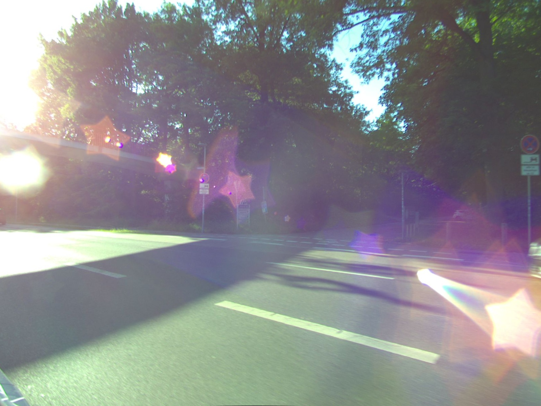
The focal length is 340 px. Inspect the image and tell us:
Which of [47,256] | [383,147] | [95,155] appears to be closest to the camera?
[47,256]

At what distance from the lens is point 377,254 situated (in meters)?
9.64

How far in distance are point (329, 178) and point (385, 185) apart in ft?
98.0

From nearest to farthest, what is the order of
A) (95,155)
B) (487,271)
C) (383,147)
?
1. (487,271)
2. (95,155)
3. (383,147)

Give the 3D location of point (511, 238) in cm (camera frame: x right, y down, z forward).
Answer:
(951, 134, 1370)

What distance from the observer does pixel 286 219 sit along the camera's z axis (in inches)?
996

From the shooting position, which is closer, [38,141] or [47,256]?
[47,256]

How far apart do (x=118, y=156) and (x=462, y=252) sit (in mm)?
22186

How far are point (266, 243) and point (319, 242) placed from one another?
2.45 m

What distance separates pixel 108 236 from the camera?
1776 centimetres

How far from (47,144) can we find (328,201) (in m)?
23.5

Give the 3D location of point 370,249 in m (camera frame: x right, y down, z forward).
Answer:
(3.26, 1.47, 11.23)

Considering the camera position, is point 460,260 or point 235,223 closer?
point 460,260

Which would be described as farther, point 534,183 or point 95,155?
point 95,155

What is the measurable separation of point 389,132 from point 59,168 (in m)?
49.5

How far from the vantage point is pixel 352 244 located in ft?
43.8

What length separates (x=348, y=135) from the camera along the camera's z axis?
3814cm

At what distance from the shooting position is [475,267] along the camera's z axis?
7.53 meters

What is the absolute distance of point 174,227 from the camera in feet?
80.2

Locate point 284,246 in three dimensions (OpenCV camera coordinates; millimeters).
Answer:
(480, 1480, 11984)

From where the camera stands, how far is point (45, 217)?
40627 millimetres

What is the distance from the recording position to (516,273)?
6787 millimetres

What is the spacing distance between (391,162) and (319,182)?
26737 millimetres
